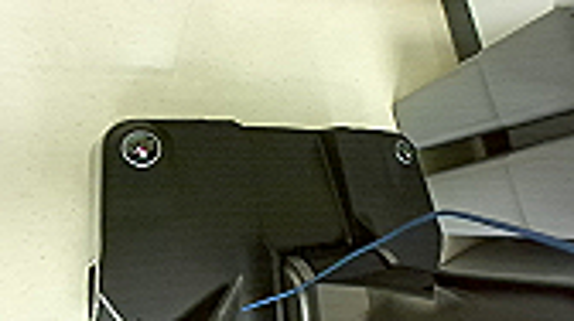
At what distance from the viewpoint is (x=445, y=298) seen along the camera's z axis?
0.802 ft

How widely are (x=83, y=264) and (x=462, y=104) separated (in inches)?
41.73

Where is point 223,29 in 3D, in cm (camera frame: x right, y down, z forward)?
(-18.6, -39.0, 91.7)

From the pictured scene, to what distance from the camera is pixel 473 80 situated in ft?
2.945

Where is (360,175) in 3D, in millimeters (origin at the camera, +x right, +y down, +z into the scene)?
(149, 31, 628)

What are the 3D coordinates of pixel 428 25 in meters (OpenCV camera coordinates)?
(0.636, -0.606, 1.389)

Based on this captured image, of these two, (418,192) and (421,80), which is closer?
(418,192)

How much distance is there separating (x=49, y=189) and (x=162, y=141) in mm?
355

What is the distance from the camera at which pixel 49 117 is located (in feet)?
2.212

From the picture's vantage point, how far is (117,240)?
42.6 centimetres

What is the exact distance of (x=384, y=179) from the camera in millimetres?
656

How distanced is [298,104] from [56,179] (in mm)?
654

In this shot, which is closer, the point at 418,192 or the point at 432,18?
the point at 418,192

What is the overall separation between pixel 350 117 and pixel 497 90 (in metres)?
0.420

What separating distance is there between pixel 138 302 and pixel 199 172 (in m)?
0.197

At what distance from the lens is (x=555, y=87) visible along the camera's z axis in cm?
76.1

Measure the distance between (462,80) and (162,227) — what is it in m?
0.914

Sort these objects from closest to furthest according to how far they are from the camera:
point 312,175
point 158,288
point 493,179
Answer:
1. point 158,288
2. point 312,175
3. point 493,179

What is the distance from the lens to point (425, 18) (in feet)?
4.562

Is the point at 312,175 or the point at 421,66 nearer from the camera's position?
the point at 312,175

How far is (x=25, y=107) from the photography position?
2.169 ft

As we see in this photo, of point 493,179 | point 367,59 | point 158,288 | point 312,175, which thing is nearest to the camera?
point 158,288

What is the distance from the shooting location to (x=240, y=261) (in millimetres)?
465
